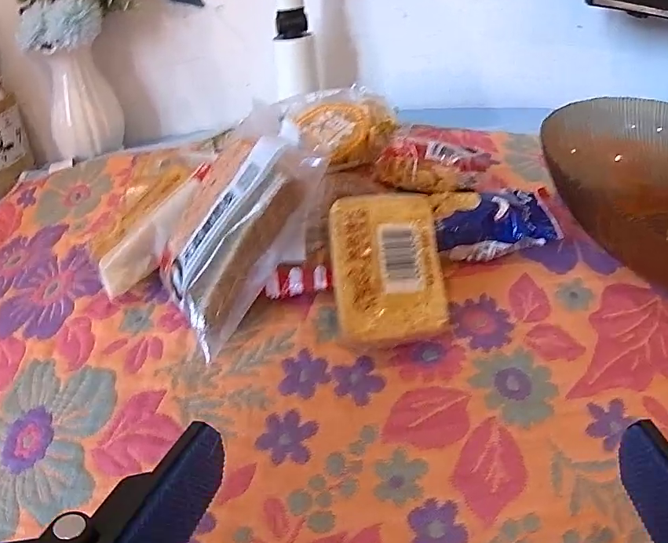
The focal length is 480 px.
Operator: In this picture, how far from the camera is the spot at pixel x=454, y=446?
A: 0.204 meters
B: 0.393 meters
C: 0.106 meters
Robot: A
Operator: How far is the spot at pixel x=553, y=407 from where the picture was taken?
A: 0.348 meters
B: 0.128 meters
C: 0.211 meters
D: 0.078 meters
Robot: C
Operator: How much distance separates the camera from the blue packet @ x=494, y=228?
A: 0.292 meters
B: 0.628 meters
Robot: A
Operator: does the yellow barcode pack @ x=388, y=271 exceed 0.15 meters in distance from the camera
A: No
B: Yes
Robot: B
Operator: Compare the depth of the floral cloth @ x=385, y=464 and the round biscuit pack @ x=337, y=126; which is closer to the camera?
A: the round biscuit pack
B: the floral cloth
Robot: B
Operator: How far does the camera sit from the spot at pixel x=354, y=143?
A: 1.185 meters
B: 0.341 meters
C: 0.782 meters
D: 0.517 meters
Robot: B
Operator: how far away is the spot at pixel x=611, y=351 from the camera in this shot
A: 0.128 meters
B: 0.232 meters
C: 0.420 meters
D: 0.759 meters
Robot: B
